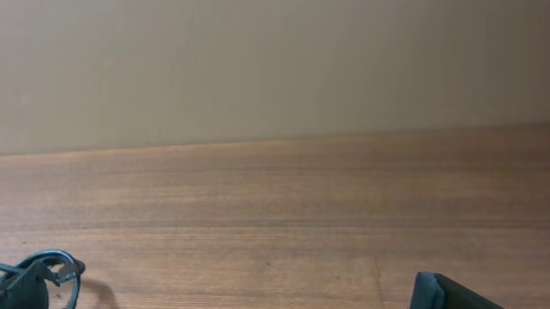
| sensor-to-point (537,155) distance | 53.4 centimeters |
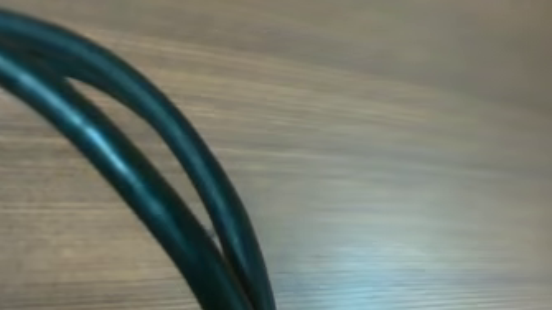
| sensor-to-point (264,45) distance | 22.7 centimeters |
